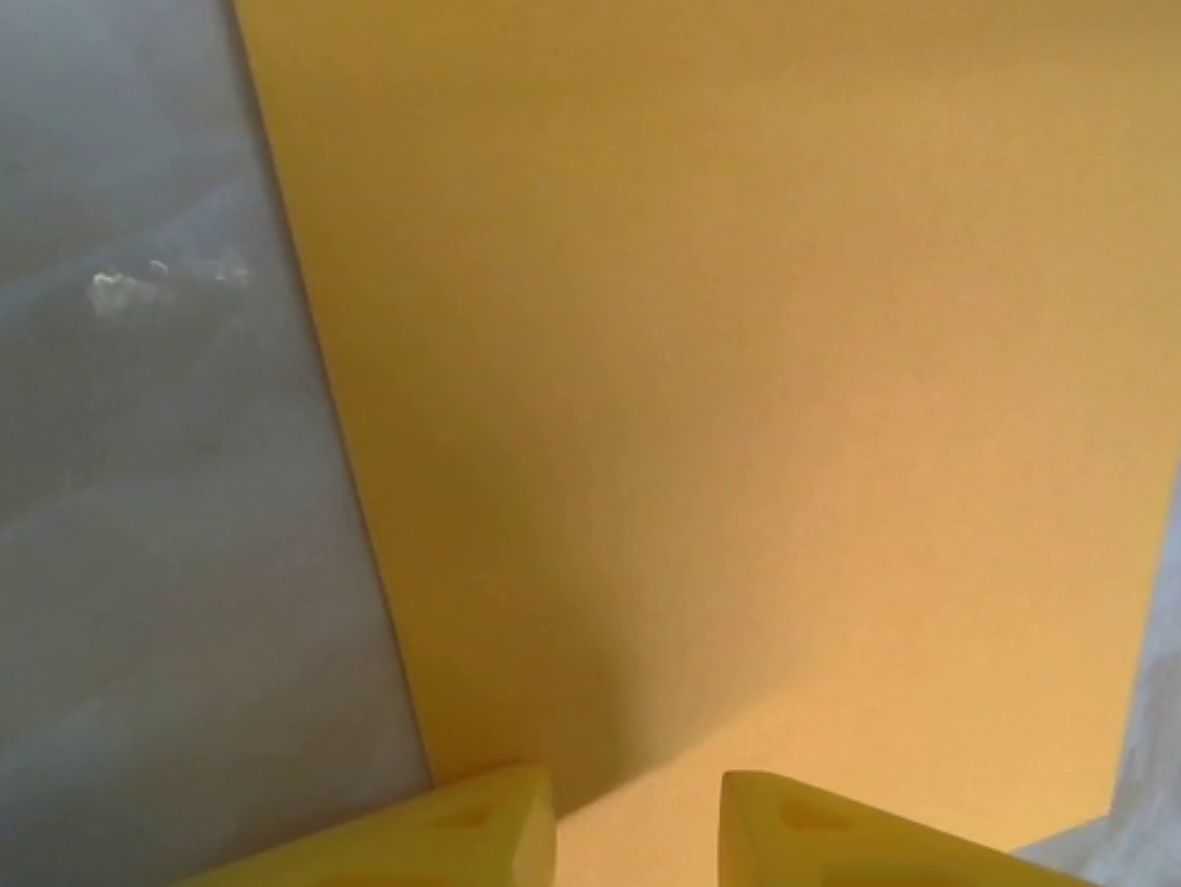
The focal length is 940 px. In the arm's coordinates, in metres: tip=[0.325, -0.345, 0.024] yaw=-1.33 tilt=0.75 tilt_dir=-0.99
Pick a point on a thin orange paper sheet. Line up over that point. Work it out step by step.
Thin orange paper sheet: at (759, 233)
Going straight down, the gripper lands at: (596, 785)
Error right in the picture: about 0.021 m
Error up in the picture: about 0.057 m
Picture right, in the arm's axes = (cos(yaw), sin(yaw)) = (cos(-1.33), sin(-1.33)) = (0.238, -0.971)
Picture up, in the arm's axes = (-sin(yaw), cos(yaw)) = (0.971, 0.238)
Move = error right * picture right + error up * picture up = 0.021 * (0.238, -0.971) + 0.057 * (0.971, 0.238) = (0.060, -0.007) m
Target = tip + move = (0.325, -0.345) + (0.060, -0.007) = (0.385, -0.352) m
Length of the move = sqrt(0.060^2 + (-0.007)^2) = 0.060 m
Lined up to begin with (within 0.02 m)? 0.060 >= 0.02, so no
